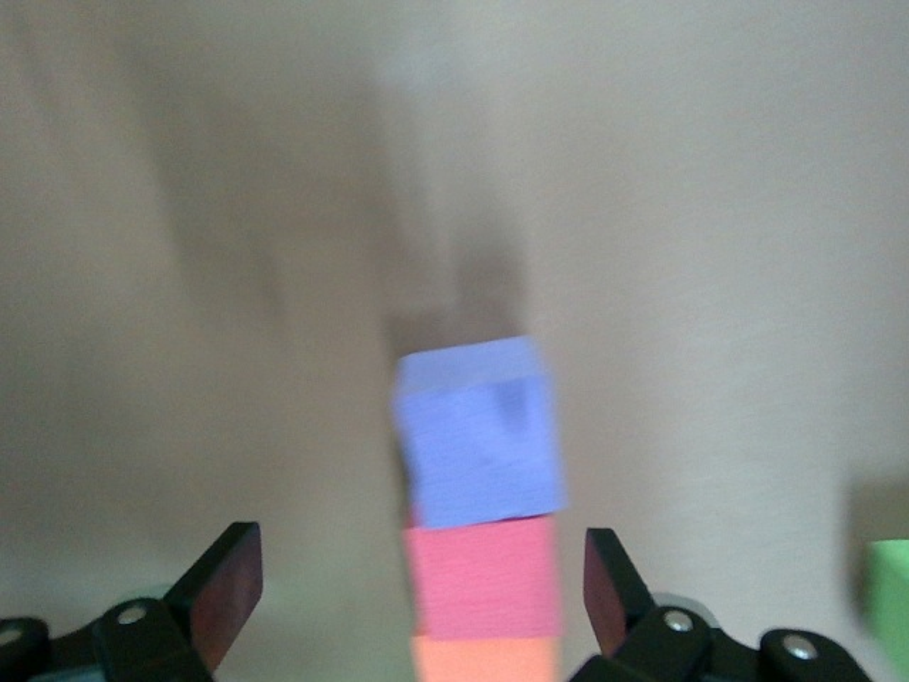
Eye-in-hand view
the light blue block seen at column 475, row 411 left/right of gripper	right
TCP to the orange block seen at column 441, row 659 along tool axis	73 mm
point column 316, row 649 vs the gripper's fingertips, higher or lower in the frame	lower
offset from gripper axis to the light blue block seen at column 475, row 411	right: 16 mm; up: 34 mm
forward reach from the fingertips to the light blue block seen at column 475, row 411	48 mm
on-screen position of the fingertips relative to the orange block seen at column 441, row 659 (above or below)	above
